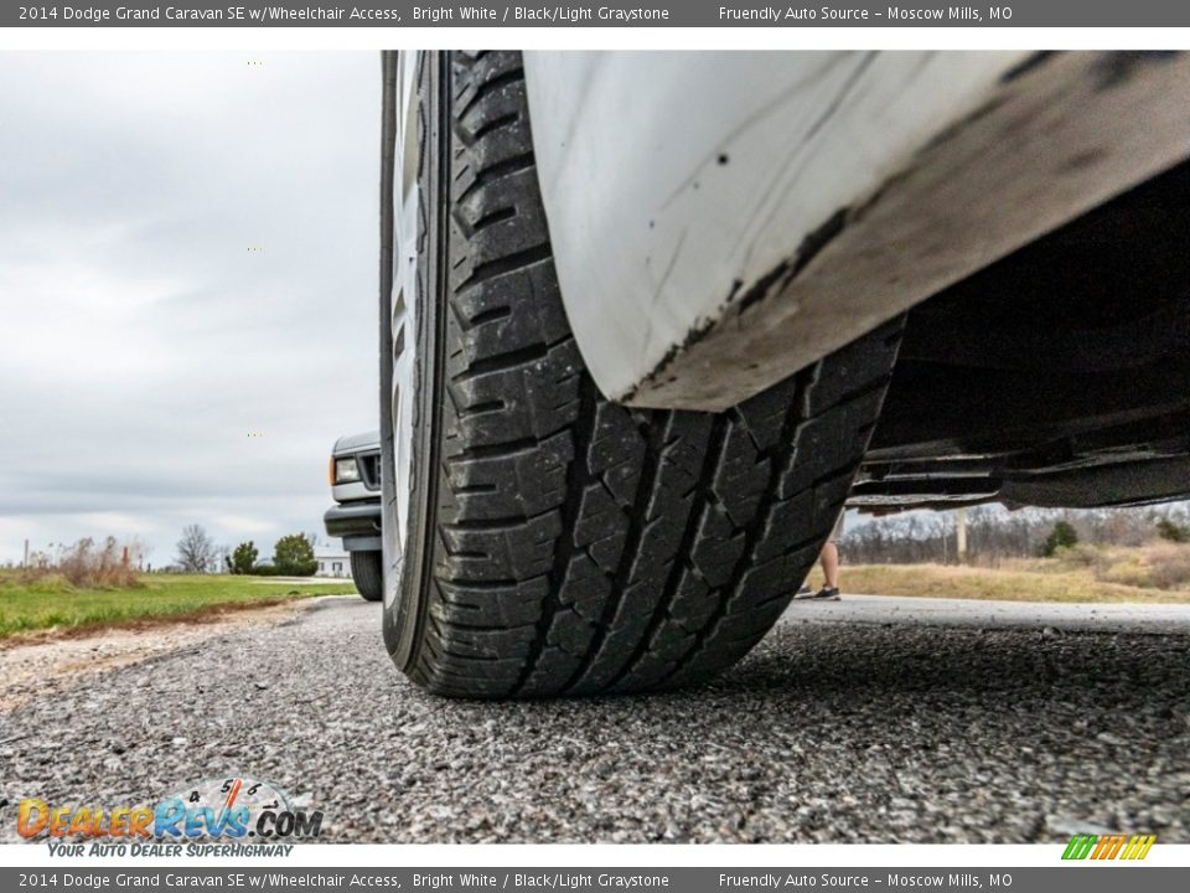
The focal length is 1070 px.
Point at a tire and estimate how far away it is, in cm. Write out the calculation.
Location: (573, 464)
Edge pixels: (419, 67), (692, 682)
Size in the image = sqrt((692 - 419)**2 + (682 - 67)**2) = 673 px
Actual size ~ 50.0 cm
Depth = focal length * actual size / size in the image = 1070 * 50.0 / 673 = 79.5 cm
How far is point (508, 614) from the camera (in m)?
0.864
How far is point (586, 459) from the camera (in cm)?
77.8
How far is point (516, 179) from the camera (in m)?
0.704
